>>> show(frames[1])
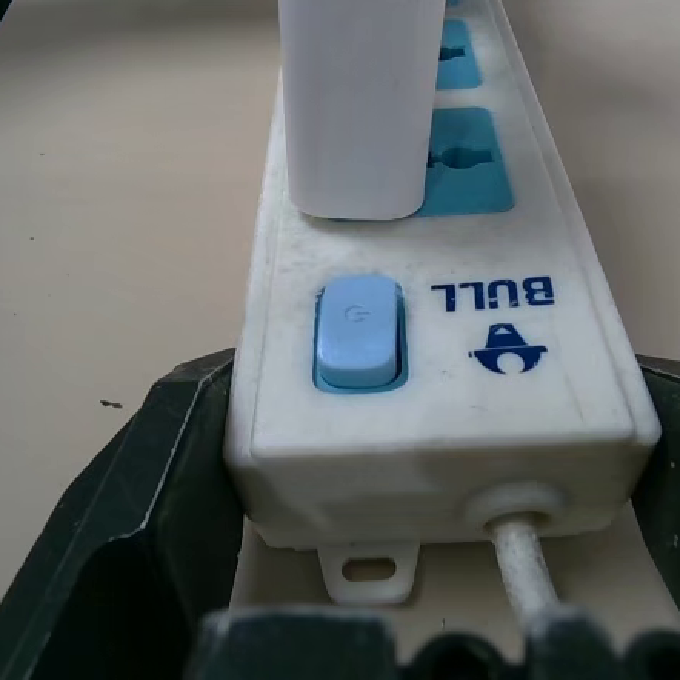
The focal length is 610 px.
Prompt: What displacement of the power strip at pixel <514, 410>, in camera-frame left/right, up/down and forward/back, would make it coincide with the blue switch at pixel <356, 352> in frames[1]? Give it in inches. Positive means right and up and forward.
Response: [-0.8, 0.3, 0.1]

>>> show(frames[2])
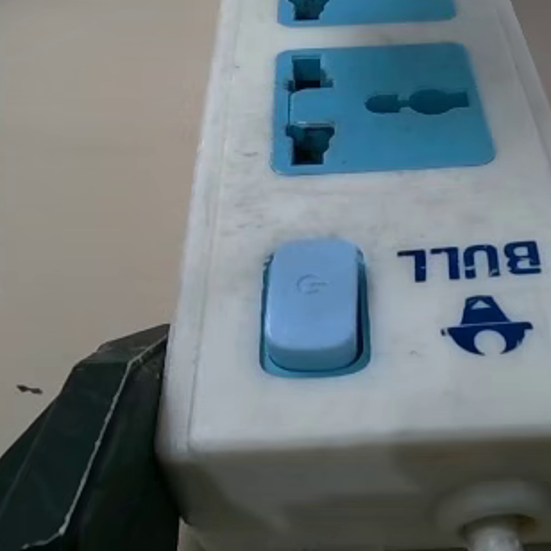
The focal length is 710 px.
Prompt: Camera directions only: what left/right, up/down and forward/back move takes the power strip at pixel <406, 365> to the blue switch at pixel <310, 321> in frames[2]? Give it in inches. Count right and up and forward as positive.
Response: [-0.4, 0.2, 0.0]

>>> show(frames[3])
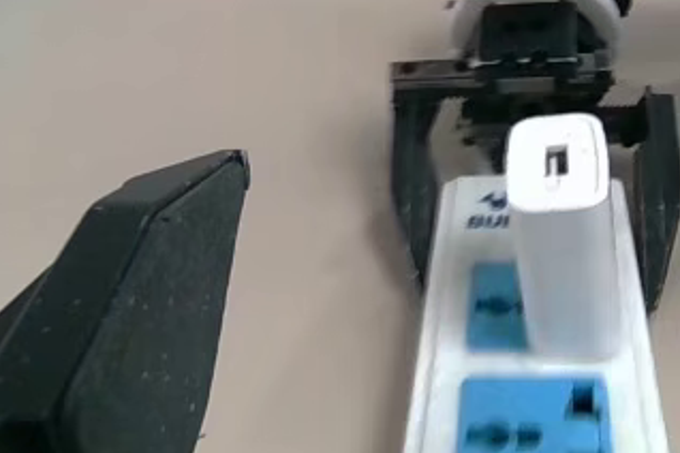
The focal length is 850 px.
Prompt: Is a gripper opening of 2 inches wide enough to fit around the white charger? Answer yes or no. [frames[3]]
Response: Yes.

